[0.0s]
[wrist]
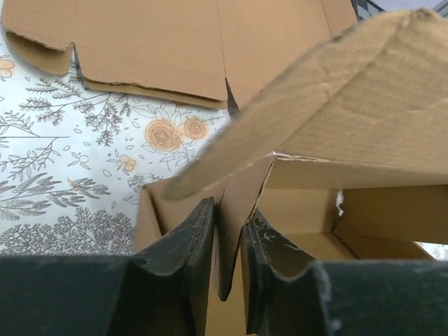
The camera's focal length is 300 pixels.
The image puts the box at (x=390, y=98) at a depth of 10.3 cm.
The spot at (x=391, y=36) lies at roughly 8.0 cm from the camera.
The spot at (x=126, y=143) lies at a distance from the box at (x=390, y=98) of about 25.9 cm.
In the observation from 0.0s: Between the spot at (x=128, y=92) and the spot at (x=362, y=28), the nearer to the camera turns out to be the spot at (x=362, y=28).
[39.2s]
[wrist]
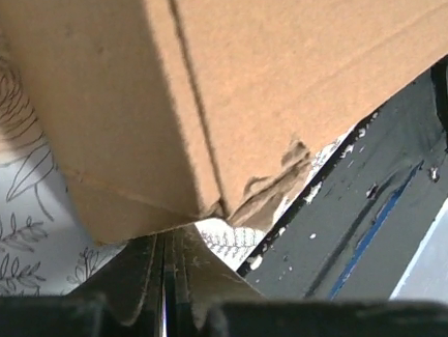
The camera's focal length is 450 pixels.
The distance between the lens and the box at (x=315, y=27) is 10.3 cm.
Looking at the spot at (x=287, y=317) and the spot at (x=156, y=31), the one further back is the spot at (x=156, y=31).
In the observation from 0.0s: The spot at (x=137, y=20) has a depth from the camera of 36.8 cm.
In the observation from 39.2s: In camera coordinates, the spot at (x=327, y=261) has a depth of 23.9 cm.
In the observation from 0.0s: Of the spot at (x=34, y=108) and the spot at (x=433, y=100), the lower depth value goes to the spot at (x=433, y=100).
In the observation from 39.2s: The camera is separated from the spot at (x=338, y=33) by 10.9 cm.
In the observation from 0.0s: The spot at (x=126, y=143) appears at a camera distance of 30.9 cm.
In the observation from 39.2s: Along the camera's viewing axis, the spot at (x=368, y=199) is 26.3 cm out.
